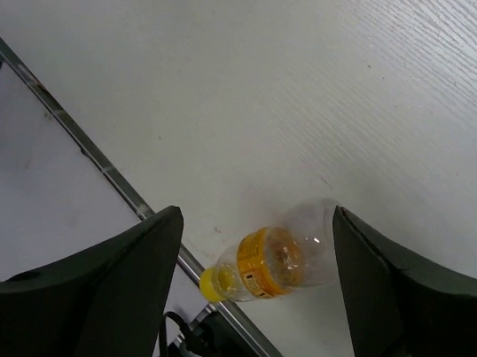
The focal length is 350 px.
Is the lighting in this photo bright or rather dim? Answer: Rather dim
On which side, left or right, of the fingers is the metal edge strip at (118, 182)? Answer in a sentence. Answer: It's left for the metal edge strip at (118, 182).
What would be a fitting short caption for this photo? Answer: Gripper reaching for a clear bottle
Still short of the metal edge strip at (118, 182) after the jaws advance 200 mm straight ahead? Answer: No
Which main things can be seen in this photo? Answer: Bottle, gripper fingers, pale surface, metal strip
